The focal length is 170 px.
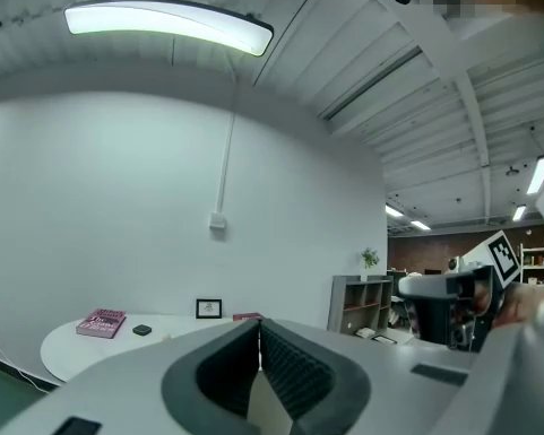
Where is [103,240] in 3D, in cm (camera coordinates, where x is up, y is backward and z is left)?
(-10.0, -67.6, 92.2)

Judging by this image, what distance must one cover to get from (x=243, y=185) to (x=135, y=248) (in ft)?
2.525

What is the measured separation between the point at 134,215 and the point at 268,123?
46.70 inches

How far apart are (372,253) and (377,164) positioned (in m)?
1.271

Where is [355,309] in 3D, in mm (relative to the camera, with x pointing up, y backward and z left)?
(-764, -1279, -736)

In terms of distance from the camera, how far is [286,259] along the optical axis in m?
1.189

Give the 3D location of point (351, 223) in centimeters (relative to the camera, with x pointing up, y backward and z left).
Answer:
(-4.4, -158.5, -75.9)

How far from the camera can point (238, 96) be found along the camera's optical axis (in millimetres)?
1245

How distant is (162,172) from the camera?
897 millimetres

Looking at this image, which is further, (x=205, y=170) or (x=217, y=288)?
(x=205, y=170)

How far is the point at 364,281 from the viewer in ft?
4.532

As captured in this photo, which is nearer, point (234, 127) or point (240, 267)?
point (240, 267)

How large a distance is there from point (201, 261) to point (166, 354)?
3.146 ft

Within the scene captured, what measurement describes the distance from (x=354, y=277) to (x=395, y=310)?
307.3cm

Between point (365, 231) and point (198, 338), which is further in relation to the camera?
point (365, 231)

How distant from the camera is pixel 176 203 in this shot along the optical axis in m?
0.910

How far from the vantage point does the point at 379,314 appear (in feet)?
5.165

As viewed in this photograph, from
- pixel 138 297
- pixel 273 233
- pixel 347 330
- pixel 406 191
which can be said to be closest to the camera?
pixel 138 297

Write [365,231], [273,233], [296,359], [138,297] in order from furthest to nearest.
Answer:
[365,231]
[273,233]
[138,297]
[296,359]

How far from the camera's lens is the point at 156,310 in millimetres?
741

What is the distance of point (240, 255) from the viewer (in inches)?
40.77

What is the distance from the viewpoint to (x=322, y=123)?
165.7cm

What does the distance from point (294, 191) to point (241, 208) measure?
457mm
